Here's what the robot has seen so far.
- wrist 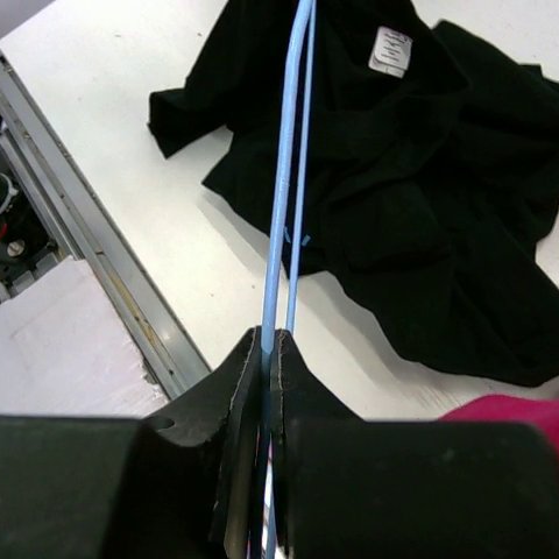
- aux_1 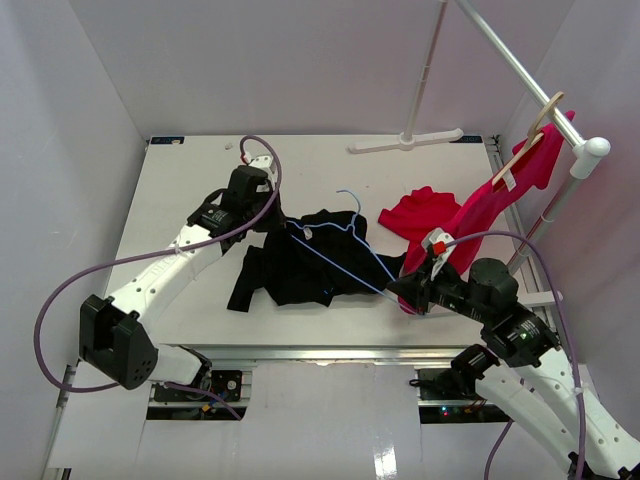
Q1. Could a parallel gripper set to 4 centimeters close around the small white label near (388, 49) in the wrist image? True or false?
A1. true

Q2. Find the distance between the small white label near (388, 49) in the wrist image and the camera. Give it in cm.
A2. roughly 35.3 centimeters

